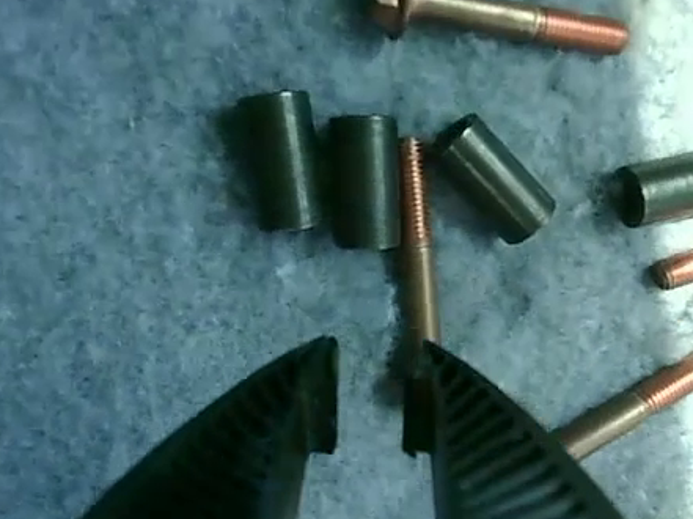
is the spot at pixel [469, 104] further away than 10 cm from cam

Yes.

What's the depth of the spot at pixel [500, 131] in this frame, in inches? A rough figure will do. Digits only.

8

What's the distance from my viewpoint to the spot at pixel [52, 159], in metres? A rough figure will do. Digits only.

0.18

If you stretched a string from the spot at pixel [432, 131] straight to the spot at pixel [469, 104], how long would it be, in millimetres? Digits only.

13

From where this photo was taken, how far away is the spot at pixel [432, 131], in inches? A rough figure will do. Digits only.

8

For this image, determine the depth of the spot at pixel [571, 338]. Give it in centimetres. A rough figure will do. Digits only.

21

